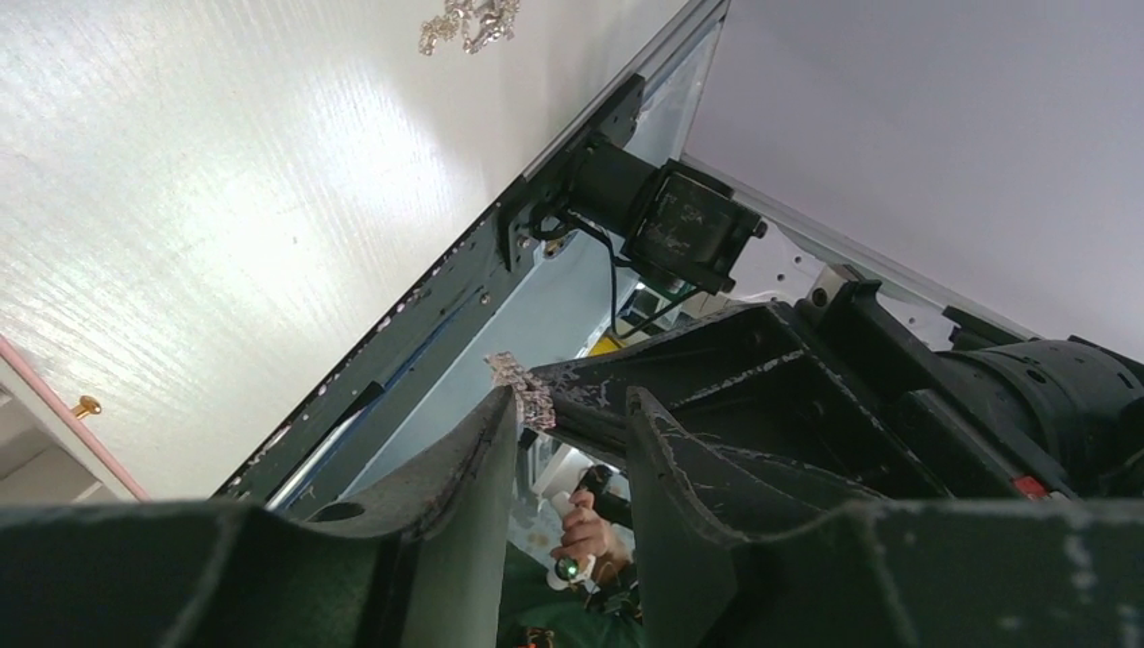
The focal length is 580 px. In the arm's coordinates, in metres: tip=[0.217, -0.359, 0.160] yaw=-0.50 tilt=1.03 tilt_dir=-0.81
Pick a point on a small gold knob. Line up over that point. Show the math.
Small gold knob: pixel (89, 405)
Going straight down, the gripper lands at: (169, 155)
Offset right in the picture ≈ -0.077 m
Offset up in the picture ≈ -0.035 m
Picture right, in the arm's axes = (cos(yaw), sin(yaw)) = (cos(-0.50), sin(-0.50)) = (0.878, -0.479)
Picture up, in the arm's axes = (-sin(yaw), cos(yaw)) = (0.479, 0.878)
Move = offset right × picture right + offset up × picture up = -0.077 × (0.878, -0.479) + (-0.035) × (0.479, 0.878) = (-0.084, 0.006) m
Goal = tip + move = (0.217, -0.359) + (-0.084, 0.006) = (0.133, -0.353) m
Distance to move = √((-0.084)² + 0.006²) = 0.084 m
Lined up already (within 0.02 m)? 0.084 ≥ 0.02, so no
